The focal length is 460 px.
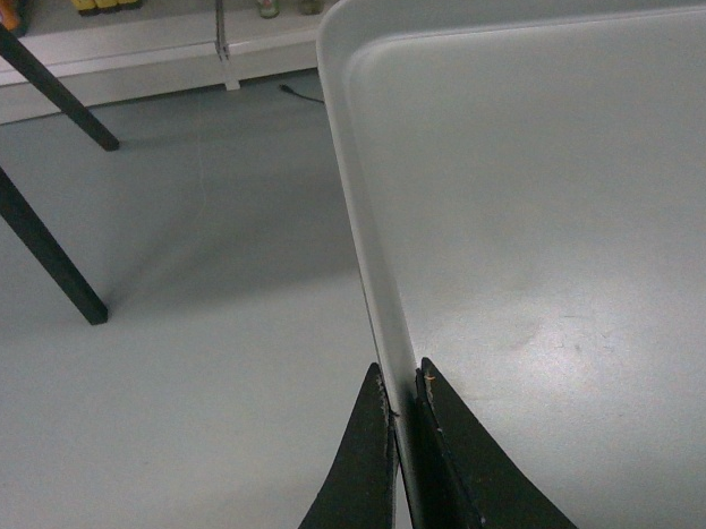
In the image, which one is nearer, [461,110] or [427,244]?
[427,244]

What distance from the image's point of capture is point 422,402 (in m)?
0.084

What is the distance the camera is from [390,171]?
135 mm

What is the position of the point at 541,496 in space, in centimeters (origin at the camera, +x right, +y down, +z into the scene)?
(2.6, 3.2, 6.2)

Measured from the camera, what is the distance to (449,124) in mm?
146

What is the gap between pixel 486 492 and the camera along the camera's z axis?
6.3 cm

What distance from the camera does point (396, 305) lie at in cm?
11.0

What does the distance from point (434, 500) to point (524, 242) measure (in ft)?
0.231

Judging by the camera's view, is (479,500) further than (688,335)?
No

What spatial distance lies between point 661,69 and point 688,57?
14 mm

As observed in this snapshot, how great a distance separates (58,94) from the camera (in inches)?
42.01

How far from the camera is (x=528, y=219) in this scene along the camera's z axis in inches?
4.95

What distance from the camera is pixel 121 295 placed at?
1.064 metres

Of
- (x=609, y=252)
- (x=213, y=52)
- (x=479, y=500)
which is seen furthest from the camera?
(x=213, y=52)

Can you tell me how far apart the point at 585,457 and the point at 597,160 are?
0.087 m

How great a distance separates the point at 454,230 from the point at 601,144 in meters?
0.058

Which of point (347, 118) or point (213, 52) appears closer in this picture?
point (347, 118)

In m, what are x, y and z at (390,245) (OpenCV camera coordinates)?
(0.010, -0.005, 0.121)

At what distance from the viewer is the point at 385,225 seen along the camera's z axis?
0.124 m

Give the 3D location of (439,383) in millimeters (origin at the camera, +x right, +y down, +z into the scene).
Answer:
(16, 22, 85)

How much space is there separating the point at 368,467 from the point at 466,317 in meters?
0.052

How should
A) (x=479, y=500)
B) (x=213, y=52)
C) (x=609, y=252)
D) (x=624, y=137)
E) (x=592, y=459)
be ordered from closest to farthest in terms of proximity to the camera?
(x=479, y=500) → (x=592, y=459) → (x=609, y=252) → (x=624, y=137) → (x=213, y=52)

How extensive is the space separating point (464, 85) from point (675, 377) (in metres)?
0.108
